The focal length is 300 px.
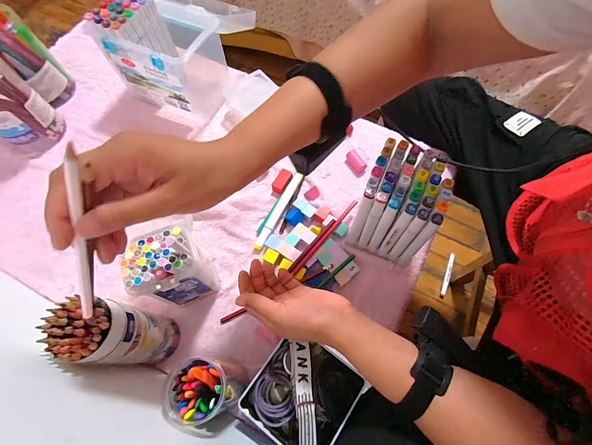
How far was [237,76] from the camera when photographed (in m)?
0.674

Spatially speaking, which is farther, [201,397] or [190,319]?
[190,319]

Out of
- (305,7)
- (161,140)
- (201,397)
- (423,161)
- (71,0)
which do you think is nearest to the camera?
(161,140)

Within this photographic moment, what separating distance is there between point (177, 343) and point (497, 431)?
0.395 metres

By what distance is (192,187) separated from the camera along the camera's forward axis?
0.223m

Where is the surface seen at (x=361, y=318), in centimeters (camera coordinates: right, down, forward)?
(7.3, 10.7, 31.9)

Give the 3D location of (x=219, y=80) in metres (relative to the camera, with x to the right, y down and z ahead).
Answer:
(-0.161, -0.301, 0.665)

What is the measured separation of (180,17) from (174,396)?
609 millimetres

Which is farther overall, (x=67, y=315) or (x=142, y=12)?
(x=142, y=12)

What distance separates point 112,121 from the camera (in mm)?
610

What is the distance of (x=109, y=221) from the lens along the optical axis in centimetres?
20.9

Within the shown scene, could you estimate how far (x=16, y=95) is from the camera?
0.558m

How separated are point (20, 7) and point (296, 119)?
7.335 feet

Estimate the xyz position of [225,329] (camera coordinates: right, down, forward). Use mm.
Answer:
(-102, 159, 439)

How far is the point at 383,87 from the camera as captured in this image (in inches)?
11.86

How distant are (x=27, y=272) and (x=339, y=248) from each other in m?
0.495

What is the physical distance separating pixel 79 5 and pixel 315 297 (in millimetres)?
2034

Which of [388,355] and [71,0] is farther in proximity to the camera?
[71,0]

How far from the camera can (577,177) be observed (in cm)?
31.9

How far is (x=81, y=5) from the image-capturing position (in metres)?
1.606

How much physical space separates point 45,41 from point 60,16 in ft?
0.788

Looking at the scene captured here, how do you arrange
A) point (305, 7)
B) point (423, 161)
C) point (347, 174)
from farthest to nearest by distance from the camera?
1. point (305, 7)
2. point (347, 174)
3. point (423, 161)

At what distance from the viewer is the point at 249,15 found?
614 millimetres
